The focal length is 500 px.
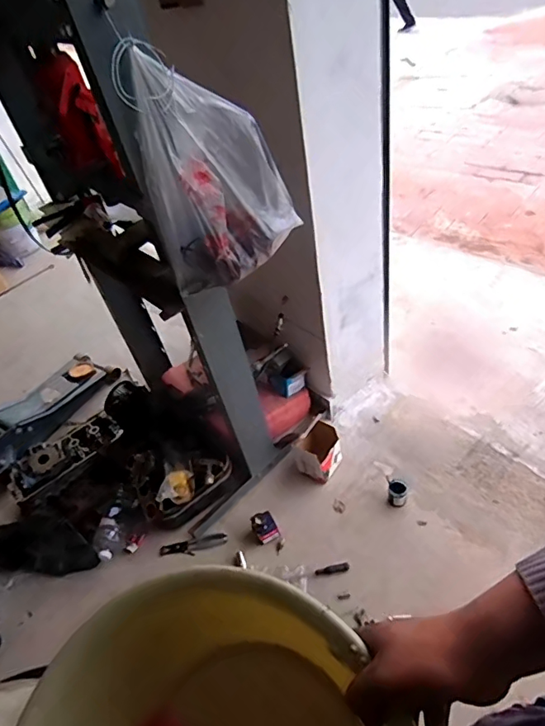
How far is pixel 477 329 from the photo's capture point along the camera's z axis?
2203 mm

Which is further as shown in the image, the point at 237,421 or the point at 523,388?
the point at 523,388

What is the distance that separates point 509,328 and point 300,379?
3.494 ft

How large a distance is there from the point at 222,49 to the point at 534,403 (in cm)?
156.1

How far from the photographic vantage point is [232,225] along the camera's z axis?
3.359 ft

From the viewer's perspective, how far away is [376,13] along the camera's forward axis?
46.13 inches

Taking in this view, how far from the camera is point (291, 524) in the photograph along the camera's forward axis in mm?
1549

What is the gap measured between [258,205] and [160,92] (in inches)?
10.91

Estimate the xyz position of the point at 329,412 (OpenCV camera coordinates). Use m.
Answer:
(0.207, 0.180, 1.820)

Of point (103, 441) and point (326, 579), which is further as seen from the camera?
point (103, 441)

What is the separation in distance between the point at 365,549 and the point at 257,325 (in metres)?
0.933

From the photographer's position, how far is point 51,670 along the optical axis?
481mm

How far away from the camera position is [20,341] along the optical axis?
253.9 centimetres

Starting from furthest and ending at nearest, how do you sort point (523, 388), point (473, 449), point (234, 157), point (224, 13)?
point (523, 388) → point (473, 449) → point (224, 13) → point (234, 157)

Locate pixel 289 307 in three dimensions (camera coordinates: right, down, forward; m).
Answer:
(0.056, -0.183, 1.634)

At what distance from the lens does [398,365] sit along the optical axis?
194.5 centimetres

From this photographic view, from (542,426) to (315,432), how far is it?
81.2 centimetres

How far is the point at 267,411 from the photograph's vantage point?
176.7cm

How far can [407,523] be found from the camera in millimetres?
1514

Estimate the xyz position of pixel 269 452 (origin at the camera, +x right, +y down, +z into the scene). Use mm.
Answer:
(-10, 301, 1671)

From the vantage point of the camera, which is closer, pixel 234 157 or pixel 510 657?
pixel 510 657

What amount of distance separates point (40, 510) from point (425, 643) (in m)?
1.661

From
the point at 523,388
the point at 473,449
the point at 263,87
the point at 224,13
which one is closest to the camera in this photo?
the point at 224,13
